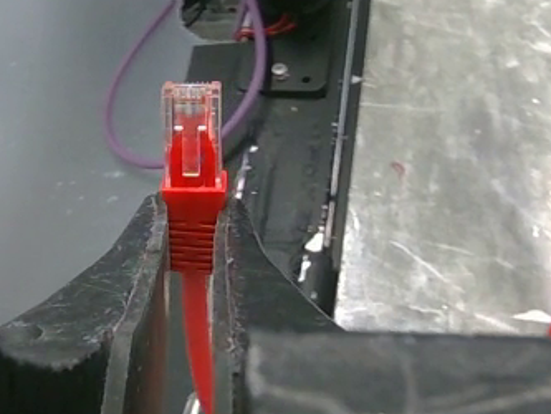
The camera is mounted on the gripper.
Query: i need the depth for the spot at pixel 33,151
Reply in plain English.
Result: The camera sees the spot at pixel 33,151 at a depth of 519 mm.
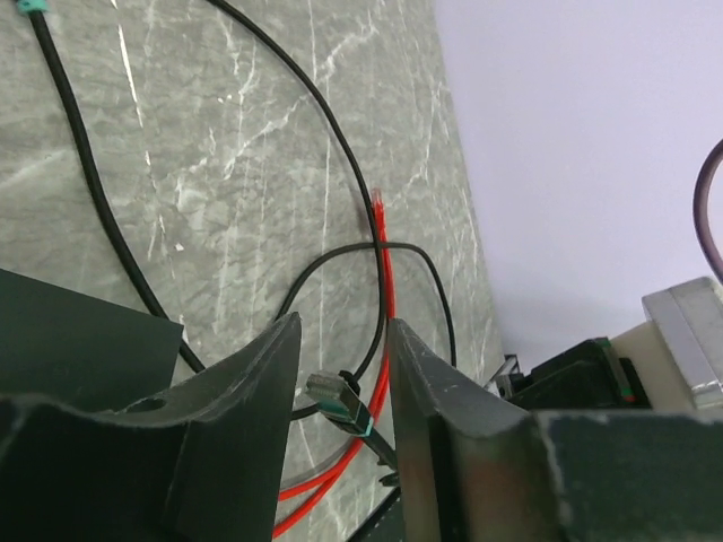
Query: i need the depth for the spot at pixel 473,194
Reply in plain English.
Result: The camera sees the spot at pixel 473,194 at a depth of 807 mm.
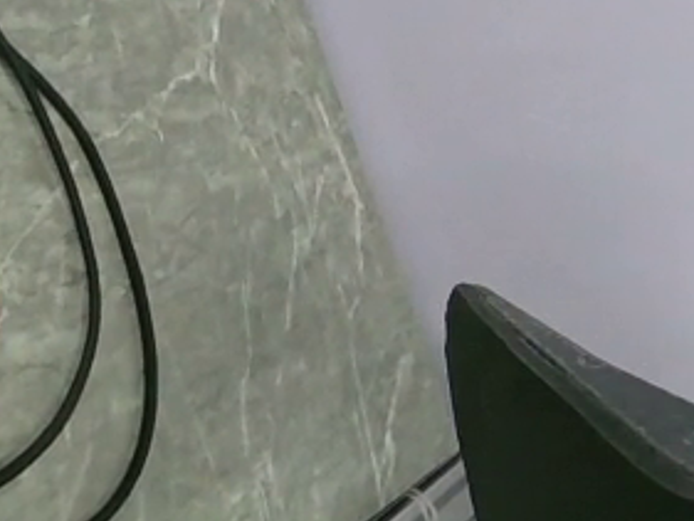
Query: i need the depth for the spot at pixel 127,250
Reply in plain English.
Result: The camera sees the spot at pixel 127,250 at a depth of 533 mm.
